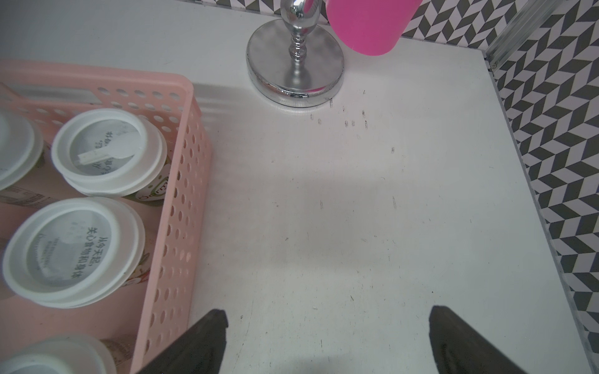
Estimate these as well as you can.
Question: If the gripper has to get away from the broad white lid near <111, 178>, which way should it move vertically in the image, down or up?
Answer: down

Question: If you compare how far the yogurt cup near <80, 250> and the basket near <152, 95> are from the gripper's fingertips, which one is farther?
Answer: the basket

Question: Hey, can you tell whether the gripper is left or right of the broad white lid near <111, 178> in this picture?
Answer: right

